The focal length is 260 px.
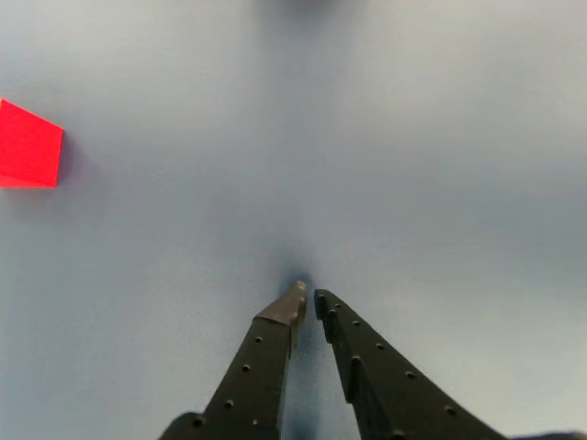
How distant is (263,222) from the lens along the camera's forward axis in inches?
5.53

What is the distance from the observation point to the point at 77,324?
0.131m

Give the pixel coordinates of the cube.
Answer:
(2, 141)

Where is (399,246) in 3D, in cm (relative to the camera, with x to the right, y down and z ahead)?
(5.6, 1.4, 14.4)

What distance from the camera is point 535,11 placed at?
0.520ft

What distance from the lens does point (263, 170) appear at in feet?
0.467

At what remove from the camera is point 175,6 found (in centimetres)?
14.7

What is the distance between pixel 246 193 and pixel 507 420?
0.179m

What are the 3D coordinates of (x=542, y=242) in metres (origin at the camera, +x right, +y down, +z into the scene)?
(0.131, 0.012, 0.149)

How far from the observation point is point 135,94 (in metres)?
0.141

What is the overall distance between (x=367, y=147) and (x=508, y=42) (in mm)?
104

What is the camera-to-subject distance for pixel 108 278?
0.439 feet

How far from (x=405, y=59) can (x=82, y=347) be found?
24.0 centimetres

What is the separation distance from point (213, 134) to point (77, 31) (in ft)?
0.356

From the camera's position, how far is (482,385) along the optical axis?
14.2cm
